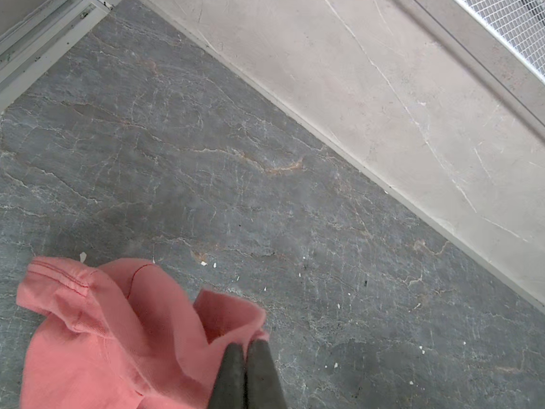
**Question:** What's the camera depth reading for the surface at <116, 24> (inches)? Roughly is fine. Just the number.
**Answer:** 16

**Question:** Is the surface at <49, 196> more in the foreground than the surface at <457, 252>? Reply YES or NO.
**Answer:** YES

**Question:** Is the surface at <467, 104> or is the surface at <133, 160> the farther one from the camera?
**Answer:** surface at <467, 104>

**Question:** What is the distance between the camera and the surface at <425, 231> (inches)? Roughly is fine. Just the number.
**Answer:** 24

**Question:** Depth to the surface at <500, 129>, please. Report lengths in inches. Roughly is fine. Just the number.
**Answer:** 19

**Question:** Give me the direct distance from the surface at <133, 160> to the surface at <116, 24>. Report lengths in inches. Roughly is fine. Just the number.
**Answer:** 7

